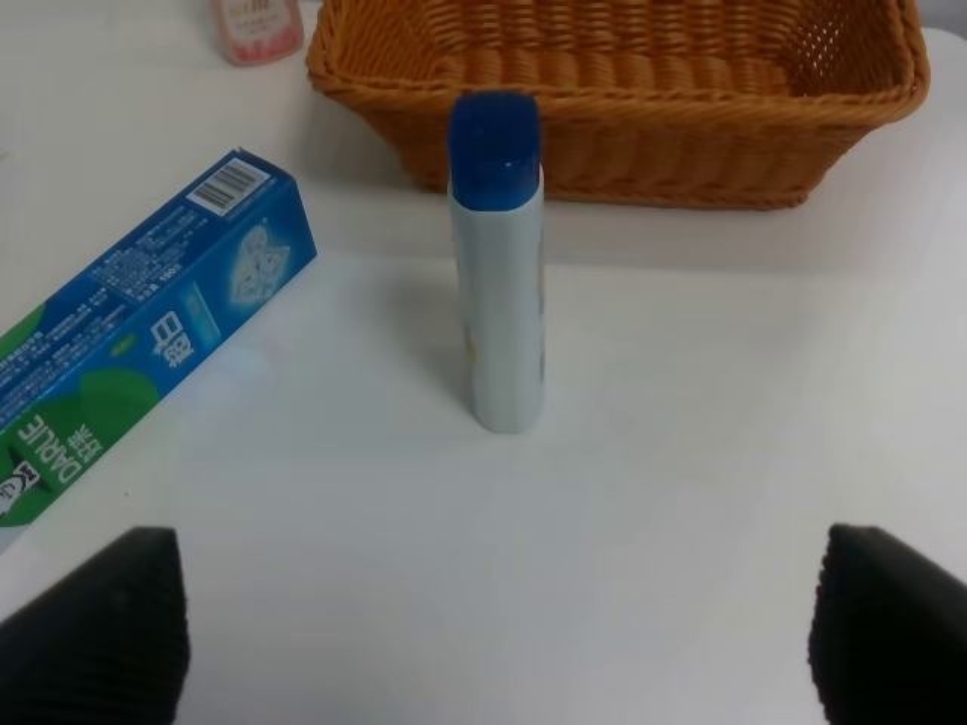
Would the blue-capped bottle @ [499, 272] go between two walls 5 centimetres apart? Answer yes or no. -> yes
